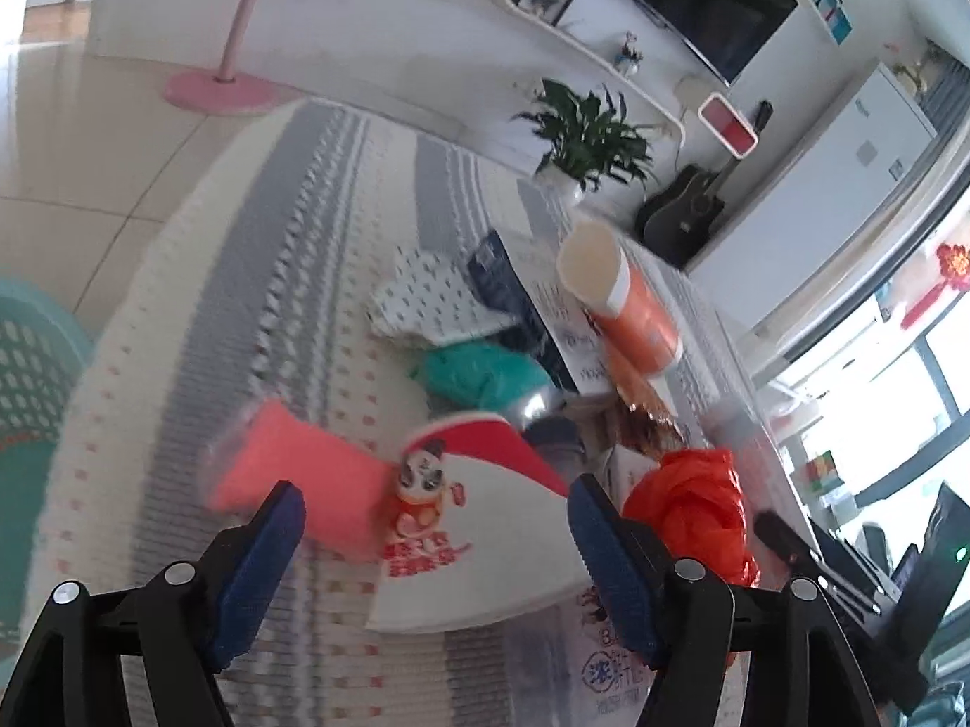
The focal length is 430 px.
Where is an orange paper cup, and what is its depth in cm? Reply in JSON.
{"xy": [622, 289], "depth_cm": 24.5}
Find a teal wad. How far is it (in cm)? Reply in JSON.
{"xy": [481, 373], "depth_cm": 21.0}
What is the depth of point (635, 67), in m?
1.199
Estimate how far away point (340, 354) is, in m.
0.208
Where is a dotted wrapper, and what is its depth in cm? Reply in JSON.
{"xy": [424, 296], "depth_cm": 24.1}
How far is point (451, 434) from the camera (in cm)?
16.4
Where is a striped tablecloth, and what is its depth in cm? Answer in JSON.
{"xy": [297, 247], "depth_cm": 23.5}
